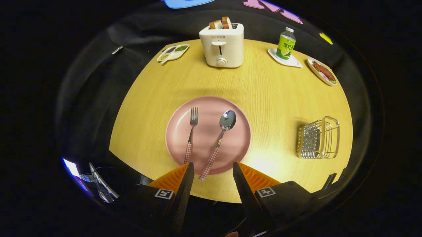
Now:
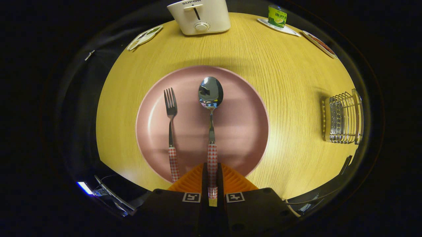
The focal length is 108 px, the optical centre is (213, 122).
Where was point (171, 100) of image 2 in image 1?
[195, 115]
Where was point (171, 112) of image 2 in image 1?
[193, 123]
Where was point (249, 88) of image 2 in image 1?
[243, 115]
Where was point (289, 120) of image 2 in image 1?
[268, 139]
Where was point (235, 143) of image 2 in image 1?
[229, 148]
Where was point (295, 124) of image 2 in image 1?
[272, 142]
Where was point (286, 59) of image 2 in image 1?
[277, 95]
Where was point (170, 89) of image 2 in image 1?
[196, 107]
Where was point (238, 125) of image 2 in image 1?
[233, 137]
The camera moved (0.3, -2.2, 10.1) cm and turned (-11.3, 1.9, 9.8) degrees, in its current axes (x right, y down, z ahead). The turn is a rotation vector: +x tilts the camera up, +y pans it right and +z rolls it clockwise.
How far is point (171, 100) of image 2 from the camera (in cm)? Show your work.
Same point in image 1: (195, 115)
Lens distortion: too large to triangulate
Depth by eye ≈ 16.7 cm
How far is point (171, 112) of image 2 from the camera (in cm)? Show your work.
Same point in image 1: (193, 123)
Lens distortion: small
With the camera's turn undone = (193, 123) rotated by (11.3, -1.9, -9.8) degrees = (188, 105)
Parallax in x = 188 - 171 = 17 px
Pixels from centre = 188 - 213 = -25 px
Depth = (focal length · move right - pixels from centre · move ahead) / parallax = (108 · 0.3 - (-25) · 10.1) / 17 = (32.4 - (-252.5)) / 17 = 284.9 / 17 = 16.8 cm
